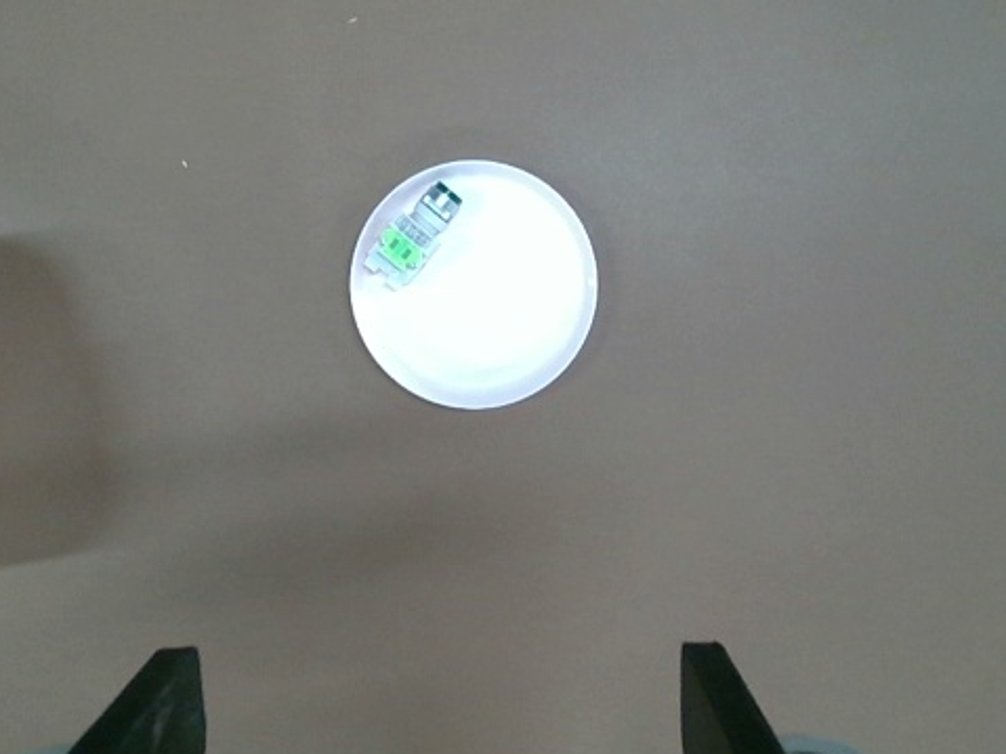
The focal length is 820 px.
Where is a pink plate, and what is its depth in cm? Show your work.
Pixel: (494, 330)
Endpoints: (473, 160), (473, 410)
Span in pixels = 410 - 160 = 250 px
Real span ≈ 18.7 cm
Depth = focal length * real span / span in pixels = 820 * 18.7 / 250 = 61.3 cm
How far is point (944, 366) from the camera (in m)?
0.623
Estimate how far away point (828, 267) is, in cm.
61.6
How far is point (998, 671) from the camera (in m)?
0.648
